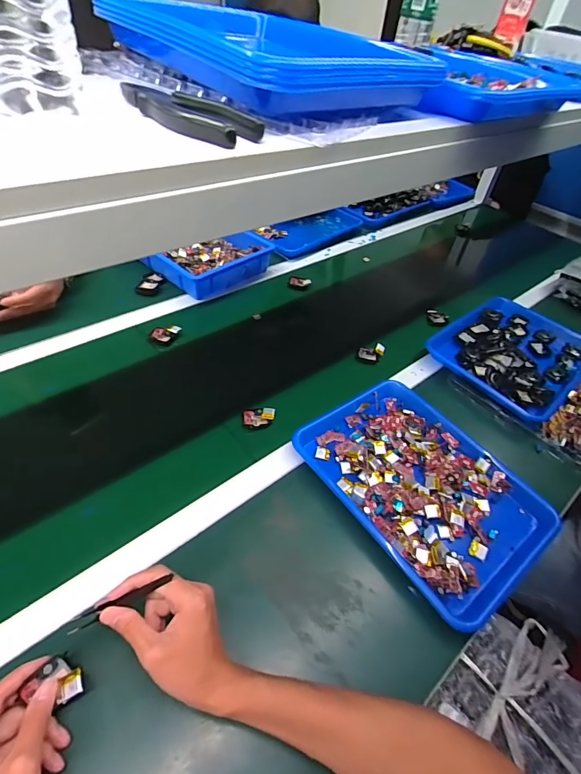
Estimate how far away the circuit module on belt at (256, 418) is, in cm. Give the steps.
Edge pixels: (241, 420), (274, 418)
Physical size parallel to the image plane: about 5.4 cm
Size in pixels = sqrt((274 - 241)^2 + (420 - 418)^2) = 33 px
Focal length: about 400 px
Distance from the camera = focal length * physical size / size in pixels = 400 * 5.4 / 33 = 65.5 cm
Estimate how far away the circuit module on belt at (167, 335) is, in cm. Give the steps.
Edge pixels: (148, 337), (181, 332)
Physical size parallel to the image plane: about 6.4 cm
Size in pixels = sqrt((181 - 148)^2 + (337 - 332)^2) = 33 px
Distance from the camera = focal length * physical size / size in pixels = 400 * 6.4 / 33 = 77.6 cm
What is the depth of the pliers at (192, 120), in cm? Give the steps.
Edge pixels: (121, 92), (263, 137)
Physical size parallel to the image plane: about 11.7 cm
Size in pixels = sqrt((263 - 121)^2 + (137 - 92)^2) = 149 px
Distance from the camera = focal length * physical size / size in pixels = 400 * 11.7 / 149 = 31.4 cm
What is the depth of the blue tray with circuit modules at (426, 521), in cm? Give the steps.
Edge pixels: (337, 407), (516, 586)
Physical size parallel to the image plane: about 37.7 cm
Size in pixels = sqrt((516 - 337)^2 + (586 - 407)^2) = 253 px
Distance from the camera = focal length * physical size / size in pixels = 400 * 37.7 / 253 = 59.6 cm
